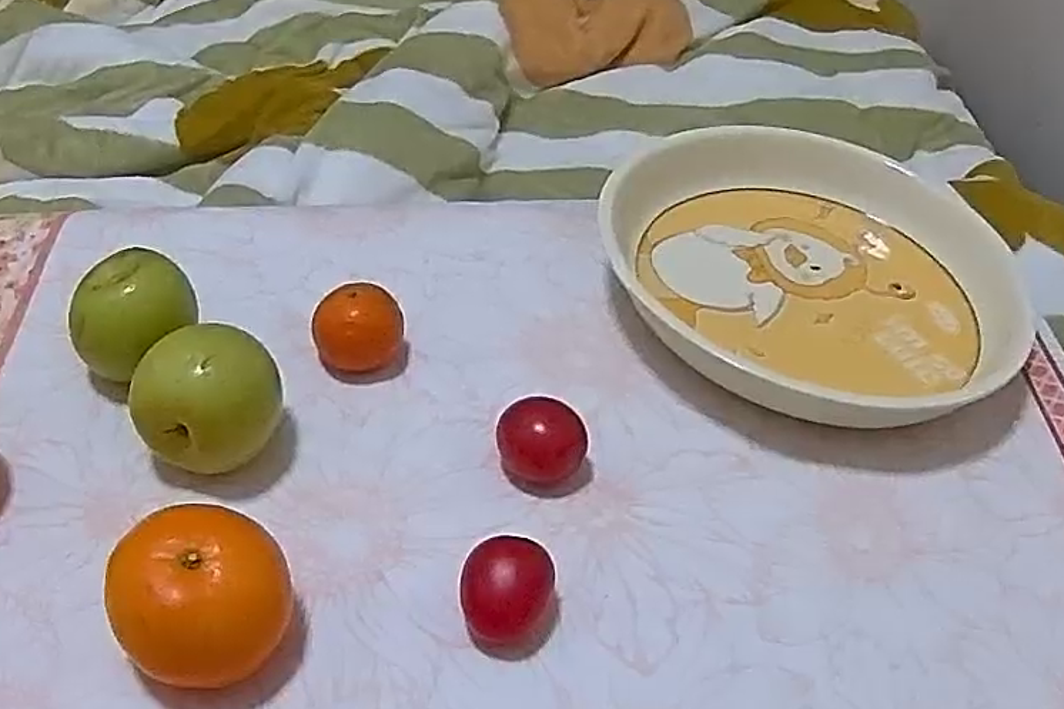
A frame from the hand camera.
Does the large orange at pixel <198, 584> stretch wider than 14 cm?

No

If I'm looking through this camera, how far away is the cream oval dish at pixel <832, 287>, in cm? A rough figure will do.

45 cm

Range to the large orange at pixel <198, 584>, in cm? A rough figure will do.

31 cm

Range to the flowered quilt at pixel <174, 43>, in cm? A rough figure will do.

99 cm

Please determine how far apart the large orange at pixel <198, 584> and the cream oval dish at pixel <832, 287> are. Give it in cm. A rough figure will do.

31 cm

